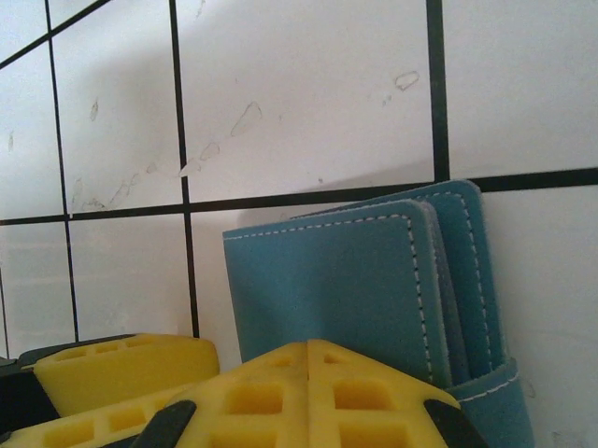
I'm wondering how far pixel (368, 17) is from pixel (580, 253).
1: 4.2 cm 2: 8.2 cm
2
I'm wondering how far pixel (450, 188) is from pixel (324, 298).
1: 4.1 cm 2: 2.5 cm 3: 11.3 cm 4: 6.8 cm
1
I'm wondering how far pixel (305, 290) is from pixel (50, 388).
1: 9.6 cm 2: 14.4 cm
1
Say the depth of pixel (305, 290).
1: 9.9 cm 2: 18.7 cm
1
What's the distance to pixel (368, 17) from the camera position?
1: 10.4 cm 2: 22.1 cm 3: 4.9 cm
1
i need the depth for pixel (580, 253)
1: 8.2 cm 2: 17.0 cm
1
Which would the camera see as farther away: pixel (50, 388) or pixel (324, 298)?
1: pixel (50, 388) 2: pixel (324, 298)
1
